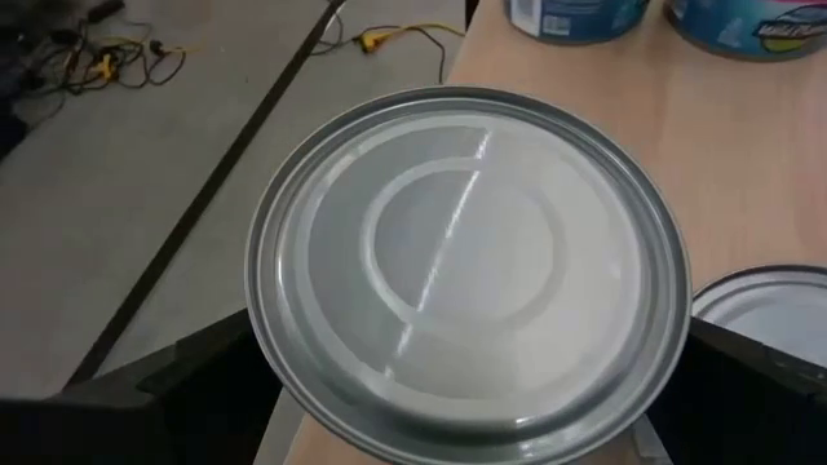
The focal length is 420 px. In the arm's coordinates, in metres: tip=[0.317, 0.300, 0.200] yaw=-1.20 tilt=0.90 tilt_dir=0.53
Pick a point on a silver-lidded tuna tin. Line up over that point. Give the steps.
Silver-lidded tuna tin: pixel (469, 289)
Spot straight below the gripper: (455, 310)
Offset right in the picture ≈ 0.006 m
Offset up in the picture ≈ -0.008 m (as if seen from straight overhead; perspective puts the point's pixel above the landing spot)
Picture right, in the arm's axes = (cos(yaw), sin(yaw)) = (cos(-1.20), sin(-1.20)) = (0.362, -0.932)
Picture up, in the arm's axes = (-sin(yaw), cos(yaw)) = (0.932, 0.362)
Move = offset right × picture right + offset up × picture up = 0.006 × (0.362, -0.932) + (-0.008) × (0.932, 0.362) = (-0.005, -0.008) m
New position = tip + move = (0.317, 0.300) + (-0.005, -0.008) = (0.312, 0.292) m
Distance to move = √((-0.005)² + (-0.008)²) = 0.009 m
Lined up before moving (within 0.02 m)? 0.009 < 0.02, so yes
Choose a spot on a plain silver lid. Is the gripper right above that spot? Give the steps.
Plain silver lid: pixel (765, 302)
Spot straight below the gripper: (455, 310)
Offset right in the picture ≈ 0.096 m
Offset up in the picture ≈ 0.011 m
Picture right, in the arm's axes = (cos(yaw), sin(yaw)) = (cos(-1.20), sin(-1.20)) = (0.362, -0.932)
Picture up, in the arm's axes = (-sin(yaw), cos(yaw)) = (0.932, 0.362)
Move = offset right × picture right + offset up × picture up = 0.096 × (0.362, -0.932) + 0.011 × (0.932, 0.362) = (0.045, -0.085) m
New position = tip + move = (0.317, 0.300) + (0.045, -0.085) = (0.362, 0.215) m
Distance to move = √(0.045² + (-0.085)²) = 0.096 m
Lined up (within 0.02 m)? 0.096 ≥ 0.02, so no
